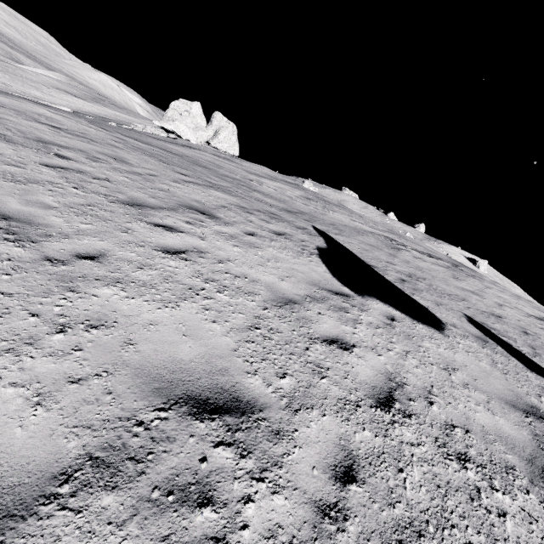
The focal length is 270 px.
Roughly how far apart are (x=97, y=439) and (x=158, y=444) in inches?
17.3

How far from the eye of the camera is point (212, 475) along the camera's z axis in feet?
6.91

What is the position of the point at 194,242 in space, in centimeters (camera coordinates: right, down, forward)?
(-161, -61, 563)

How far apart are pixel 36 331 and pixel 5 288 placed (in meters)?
0.76

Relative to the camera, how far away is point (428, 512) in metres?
2.50

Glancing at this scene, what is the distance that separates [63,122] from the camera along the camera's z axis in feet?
34.6

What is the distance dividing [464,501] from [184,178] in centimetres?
1076

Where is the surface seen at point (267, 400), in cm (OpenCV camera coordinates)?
(-5, 137, 290)

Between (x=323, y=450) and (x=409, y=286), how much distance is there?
26.2 feet

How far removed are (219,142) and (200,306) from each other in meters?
52.5

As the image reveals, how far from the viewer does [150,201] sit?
6773mm

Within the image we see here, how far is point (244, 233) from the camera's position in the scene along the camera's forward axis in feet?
24.1

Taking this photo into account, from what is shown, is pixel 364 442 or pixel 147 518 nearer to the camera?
pixel 147 518

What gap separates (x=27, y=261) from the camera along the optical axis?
3.35m

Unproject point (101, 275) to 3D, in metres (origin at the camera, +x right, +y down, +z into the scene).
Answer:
(-2.27, 0.05, 3.63)

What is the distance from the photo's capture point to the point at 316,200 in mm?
21109

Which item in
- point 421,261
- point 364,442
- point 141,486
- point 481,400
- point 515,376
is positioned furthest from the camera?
point 421,261

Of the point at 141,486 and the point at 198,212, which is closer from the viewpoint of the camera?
the point at 141,486

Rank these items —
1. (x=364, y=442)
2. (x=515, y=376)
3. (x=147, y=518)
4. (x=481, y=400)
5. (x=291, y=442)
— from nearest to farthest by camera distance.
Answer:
(x=147, y=518) → (x=291, y=442) → (x=364, y=442) → (x=481, y=400) → (x=515, y=376)

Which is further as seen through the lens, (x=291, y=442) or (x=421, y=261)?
(x=421, y=261)

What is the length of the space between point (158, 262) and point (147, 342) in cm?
183

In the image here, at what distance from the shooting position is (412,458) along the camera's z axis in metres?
2.96

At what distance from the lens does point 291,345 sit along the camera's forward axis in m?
3.88
